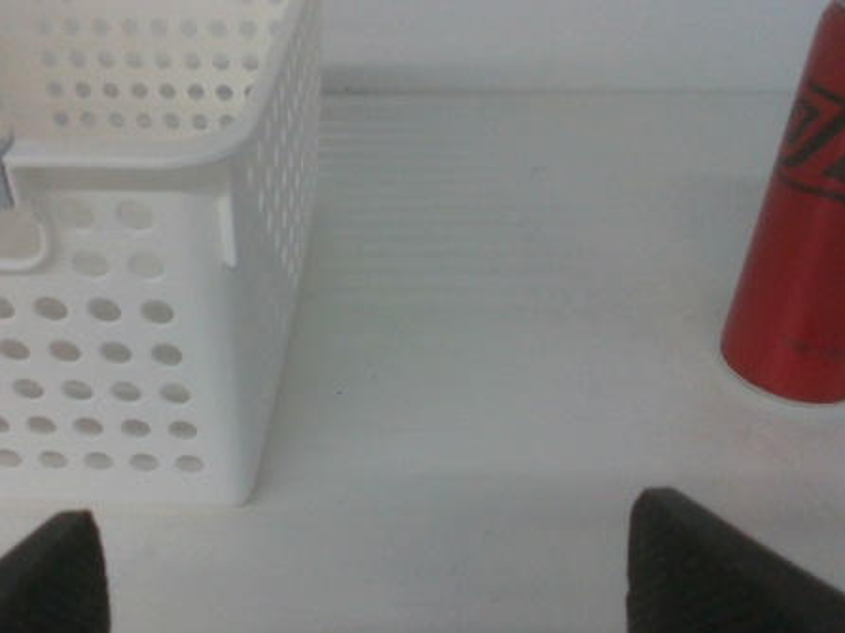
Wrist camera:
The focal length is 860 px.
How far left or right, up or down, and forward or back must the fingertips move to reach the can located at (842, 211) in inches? right by 6.1 inches; up by 0.3 inches; forward by 6.8 inches
